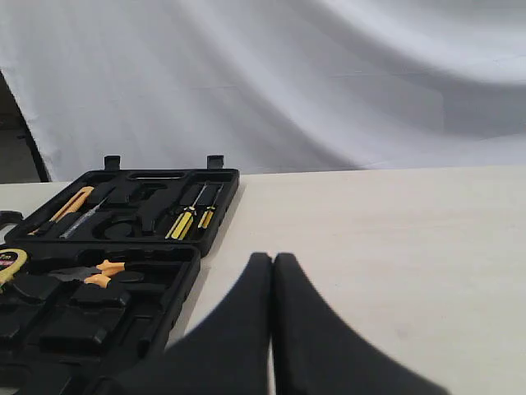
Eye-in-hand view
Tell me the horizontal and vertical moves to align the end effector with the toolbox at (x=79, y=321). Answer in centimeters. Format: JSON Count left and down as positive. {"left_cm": 17.2, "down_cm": 18.5}
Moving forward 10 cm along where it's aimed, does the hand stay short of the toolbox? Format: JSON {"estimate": true}
